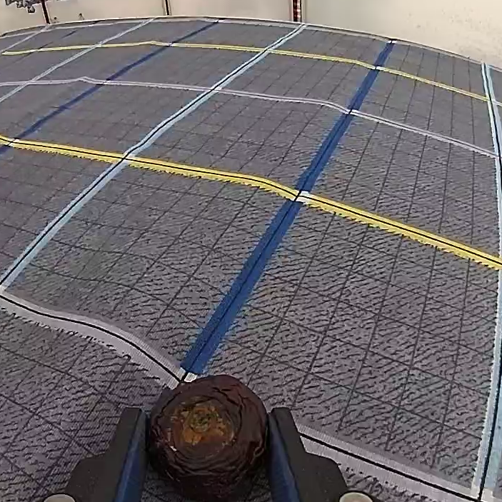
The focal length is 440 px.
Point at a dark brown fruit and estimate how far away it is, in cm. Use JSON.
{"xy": [206, 425], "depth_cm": 10.9}
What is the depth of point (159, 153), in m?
0.239
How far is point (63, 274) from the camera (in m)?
0.181
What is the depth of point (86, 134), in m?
0.268
